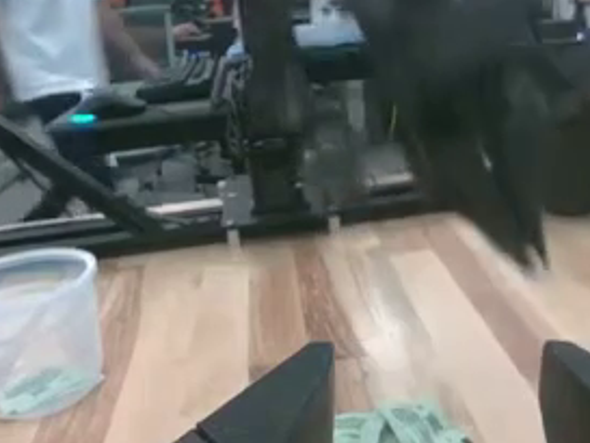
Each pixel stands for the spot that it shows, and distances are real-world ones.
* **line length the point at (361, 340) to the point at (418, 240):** 20.8cm
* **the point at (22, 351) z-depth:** 45.6cm
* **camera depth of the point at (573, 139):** 67.2cm
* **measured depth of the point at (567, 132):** 66.9cm
